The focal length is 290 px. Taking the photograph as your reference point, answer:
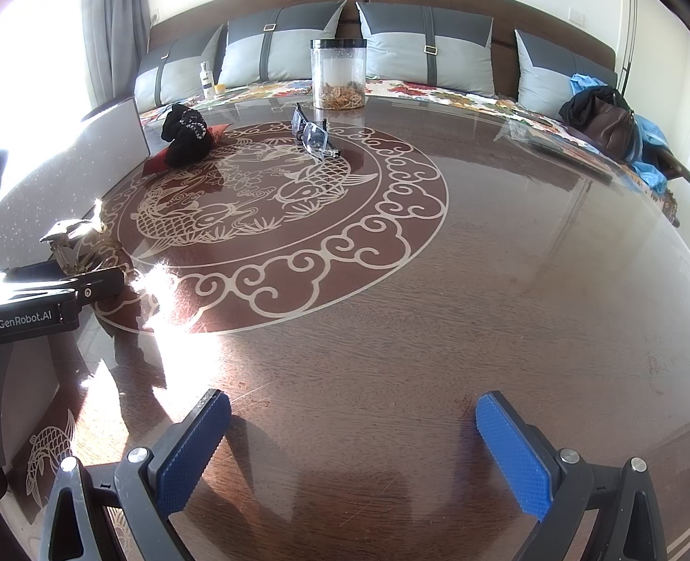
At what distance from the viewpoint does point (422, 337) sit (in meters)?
0.129

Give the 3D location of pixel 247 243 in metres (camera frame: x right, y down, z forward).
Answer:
(-0.061, -0.024, 0.176)

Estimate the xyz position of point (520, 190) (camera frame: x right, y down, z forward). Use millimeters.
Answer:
(162, -88, 228)

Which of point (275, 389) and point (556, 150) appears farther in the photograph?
point (556, 150)

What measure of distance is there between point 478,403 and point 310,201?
0.168 metres

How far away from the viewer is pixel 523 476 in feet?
0.194

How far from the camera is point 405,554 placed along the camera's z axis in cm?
6.7

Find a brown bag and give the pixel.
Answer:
(607, 123)

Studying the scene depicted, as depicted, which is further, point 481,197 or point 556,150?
point 556,150

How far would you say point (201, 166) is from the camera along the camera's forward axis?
26.9cm

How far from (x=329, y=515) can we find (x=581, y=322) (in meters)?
0.169

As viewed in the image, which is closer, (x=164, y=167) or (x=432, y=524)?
(x=432, y=524)

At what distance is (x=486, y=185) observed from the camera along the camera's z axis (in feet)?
0.752

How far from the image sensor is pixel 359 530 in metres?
0.075

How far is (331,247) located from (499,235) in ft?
0.381

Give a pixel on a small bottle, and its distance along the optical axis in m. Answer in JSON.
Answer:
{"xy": [206, 81], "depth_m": 0.852}

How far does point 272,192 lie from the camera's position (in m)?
0.217

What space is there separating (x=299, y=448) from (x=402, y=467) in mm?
40

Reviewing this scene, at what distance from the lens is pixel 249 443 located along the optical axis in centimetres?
9.7
